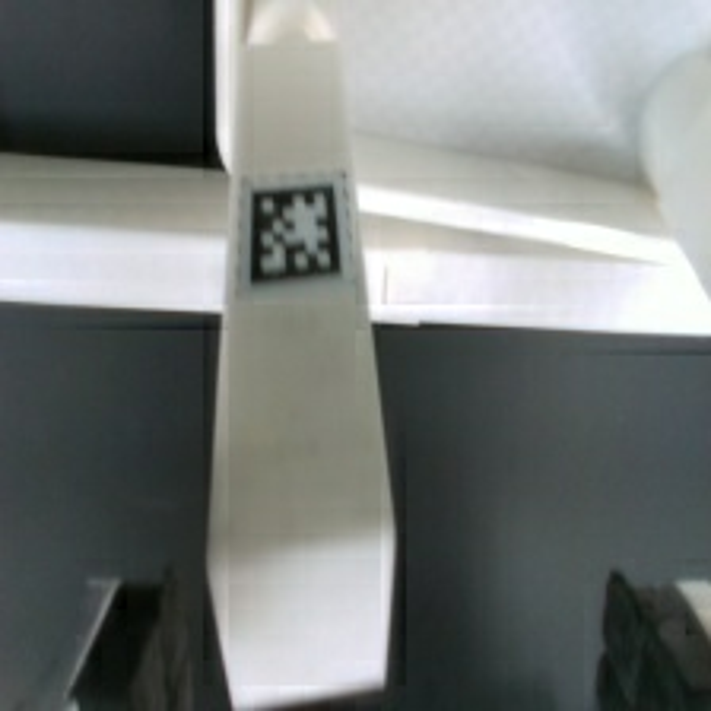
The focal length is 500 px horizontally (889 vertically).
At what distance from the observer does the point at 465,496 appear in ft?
0.97

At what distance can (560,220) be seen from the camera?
0.20 m

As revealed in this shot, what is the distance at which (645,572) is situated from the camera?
33.6 cm

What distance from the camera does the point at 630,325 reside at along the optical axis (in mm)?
224

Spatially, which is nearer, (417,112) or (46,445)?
(417,112)

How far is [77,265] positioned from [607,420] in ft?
0.87

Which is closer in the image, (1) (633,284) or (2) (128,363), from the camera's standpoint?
(1) (633,284)

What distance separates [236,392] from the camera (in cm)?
10.0

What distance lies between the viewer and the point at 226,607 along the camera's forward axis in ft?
0.29

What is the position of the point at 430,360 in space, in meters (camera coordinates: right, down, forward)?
(0.036, 0.003, 0.256)

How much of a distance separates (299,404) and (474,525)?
22.7 centimetres

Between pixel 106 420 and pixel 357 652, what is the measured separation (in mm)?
204

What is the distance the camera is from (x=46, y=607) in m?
0.30

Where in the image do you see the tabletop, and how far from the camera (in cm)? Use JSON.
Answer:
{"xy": [96, 261], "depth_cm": 19.1}

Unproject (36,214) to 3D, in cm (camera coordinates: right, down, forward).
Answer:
(-12.1, -2.9, 18.8)

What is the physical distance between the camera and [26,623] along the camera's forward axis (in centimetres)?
30.4

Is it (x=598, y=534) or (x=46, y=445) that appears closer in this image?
(x=46, y=445)

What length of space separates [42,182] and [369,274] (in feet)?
0.43
